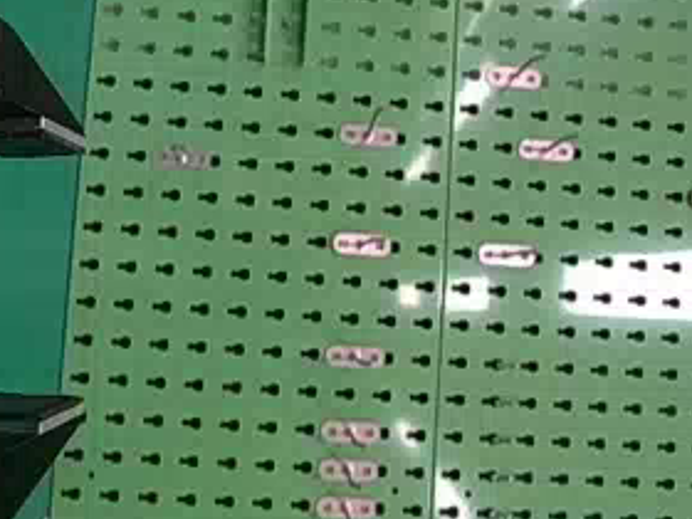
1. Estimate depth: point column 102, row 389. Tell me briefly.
Point column 102, row 389 has a depth from the camera of 74.6 centimeters.
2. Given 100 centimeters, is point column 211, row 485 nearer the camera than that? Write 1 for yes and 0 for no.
1
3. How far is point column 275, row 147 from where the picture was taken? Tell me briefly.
The range from the camera to point column 275, row 147 is 79.6 centimeters.
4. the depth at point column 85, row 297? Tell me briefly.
The estimated depth of point column 85, row 297 from the camera is 75.7 centimeters.
